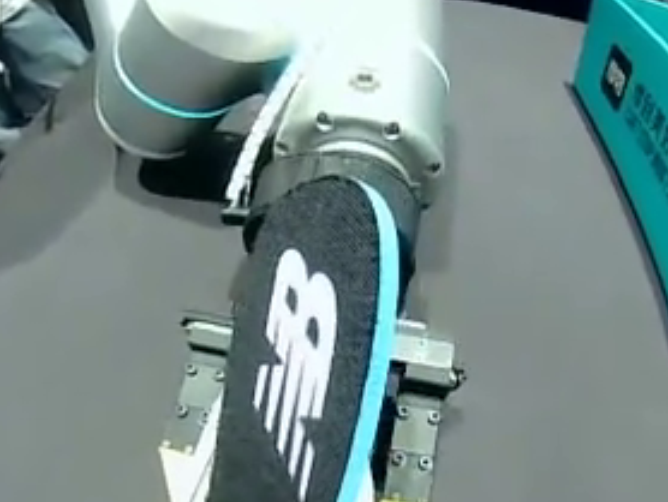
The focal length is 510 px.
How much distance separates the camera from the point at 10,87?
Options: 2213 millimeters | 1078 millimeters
1078 millimeters
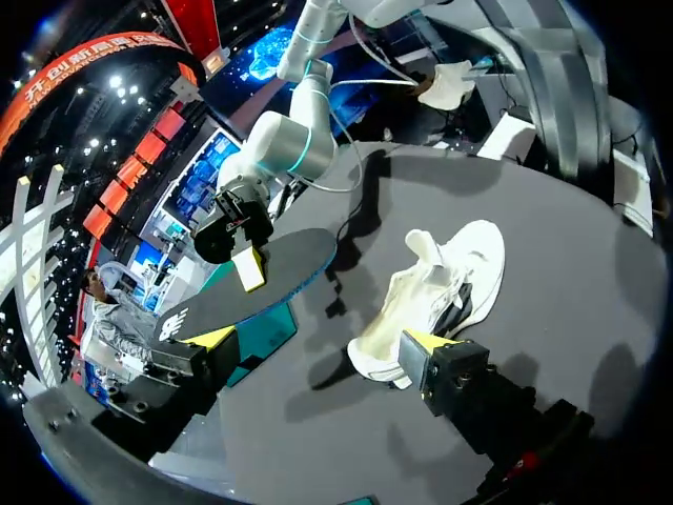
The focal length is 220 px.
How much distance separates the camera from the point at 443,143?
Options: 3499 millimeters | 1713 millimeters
1713 millimeters
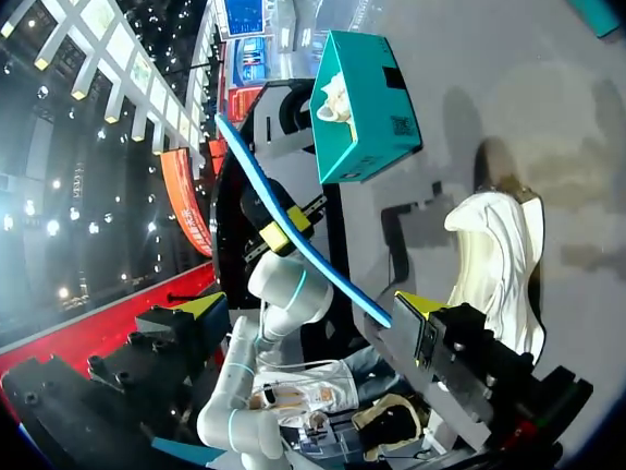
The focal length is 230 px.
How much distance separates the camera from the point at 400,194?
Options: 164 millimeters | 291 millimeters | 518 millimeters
518 millimeters
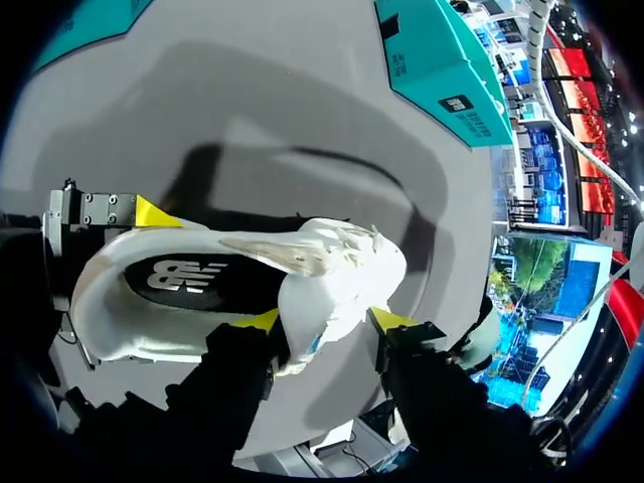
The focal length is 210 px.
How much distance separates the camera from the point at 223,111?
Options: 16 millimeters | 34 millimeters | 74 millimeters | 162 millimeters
162 millimeters
